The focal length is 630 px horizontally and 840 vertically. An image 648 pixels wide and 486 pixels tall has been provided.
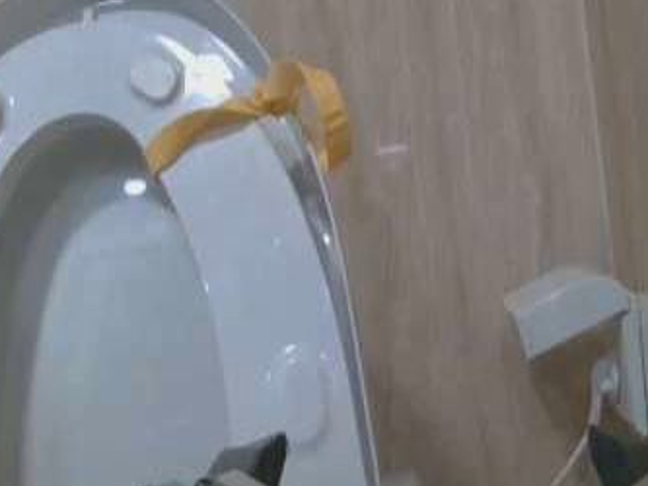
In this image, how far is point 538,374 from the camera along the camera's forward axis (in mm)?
691

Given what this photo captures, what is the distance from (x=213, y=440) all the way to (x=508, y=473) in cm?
37.4

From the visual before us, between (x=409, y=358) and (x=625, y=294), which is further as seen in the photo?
(x=409, y=358)

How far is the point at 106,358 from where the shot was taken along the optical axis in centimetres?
49.6

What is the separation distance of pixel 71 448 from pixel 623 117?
556 millimetres

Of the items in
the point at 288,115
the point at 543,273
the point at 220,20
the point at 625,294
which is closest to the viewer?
the point at 288,115

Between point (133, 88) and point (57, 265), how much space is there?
119mm

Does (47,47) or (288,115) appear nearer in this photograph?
(288,115)

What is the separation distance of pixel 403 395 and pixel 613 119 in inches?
12.91

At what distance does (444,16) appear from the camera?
28.40 inches

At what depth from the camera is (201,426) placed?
47.4cm

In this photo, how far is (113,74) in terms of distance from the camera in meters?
0.486

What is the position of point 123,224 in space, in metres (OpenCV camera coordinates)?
(-0.148, -0.010, 0.504)

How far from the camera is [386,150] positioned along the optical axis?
2.386 feet

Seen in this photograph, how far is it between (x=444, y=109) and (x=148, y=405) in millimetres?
409

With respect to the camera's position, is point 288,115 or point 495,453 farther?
point 495,453

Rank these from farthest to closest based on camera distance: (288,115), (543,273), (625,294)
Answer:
(543,273), (625,294), (288,115)

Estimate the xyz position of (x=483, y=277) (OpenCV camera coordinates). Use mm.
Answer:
(183, 29, 704)

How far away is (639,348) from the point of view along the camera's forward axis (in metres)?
0.561

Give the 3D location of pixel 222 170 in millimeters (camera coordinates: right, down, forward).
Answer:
(-67, -37, 447)

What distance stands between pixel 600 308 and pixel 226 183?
1.147 ft

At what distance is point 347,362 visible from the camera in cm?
38.9

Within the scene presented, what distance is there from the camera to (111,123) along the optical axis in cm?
47.9
